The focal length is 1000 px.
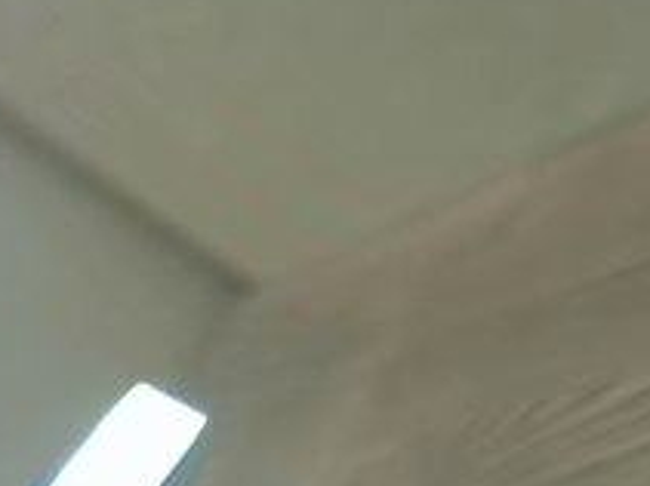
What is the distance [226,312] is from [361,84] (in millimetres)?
439

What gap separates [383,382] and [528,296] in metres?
0.16

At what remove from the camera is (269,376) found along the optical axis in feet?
3.29

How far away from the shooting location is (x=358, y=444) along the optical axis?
78.2 centimetres

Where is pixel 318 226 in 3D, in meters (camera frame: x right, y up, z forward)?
(-0.001, 0.018, 1.028)

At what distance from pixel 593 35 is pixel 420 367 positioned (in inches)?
11.18

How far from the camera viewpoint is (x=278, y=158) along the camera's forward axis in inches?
37.98

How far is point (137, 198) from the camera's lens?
3.657 ft

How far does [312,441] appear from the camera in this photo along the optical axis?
849mm

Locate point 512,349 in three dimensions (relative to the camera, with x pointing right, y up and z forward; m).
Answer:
(0.131, -0.074, 0.686)

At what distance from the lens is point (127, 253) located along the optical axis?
1155 millimetres

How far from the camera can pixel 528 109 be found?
783 millimetres

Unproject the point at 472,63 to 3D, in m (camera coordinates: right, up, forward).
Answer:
(0.116, 0.140, 0.769)

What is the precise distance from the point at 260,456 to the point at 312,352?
0.10m

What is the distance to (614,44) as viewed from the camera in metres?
0.70

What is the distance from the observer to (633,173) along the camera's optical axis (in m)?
0.69

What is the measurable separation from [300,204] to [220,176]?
8.3 cm
